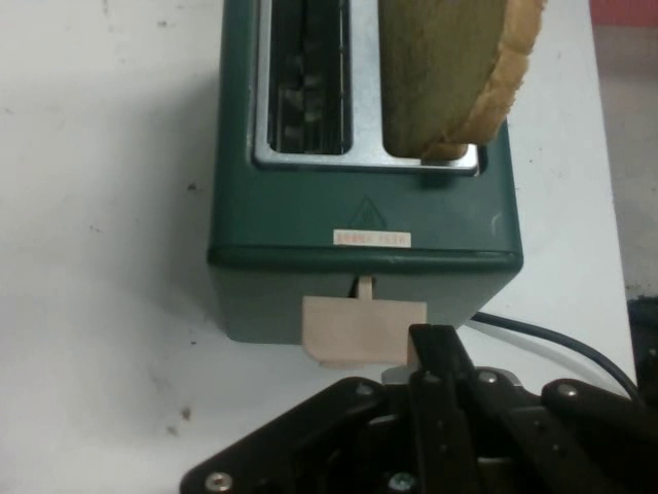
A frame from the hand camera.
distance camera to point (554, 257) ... 41 centimeters.
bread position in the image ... (452, 71)
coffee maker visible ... No.
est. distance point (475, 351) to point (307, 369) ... 10 centimeters.
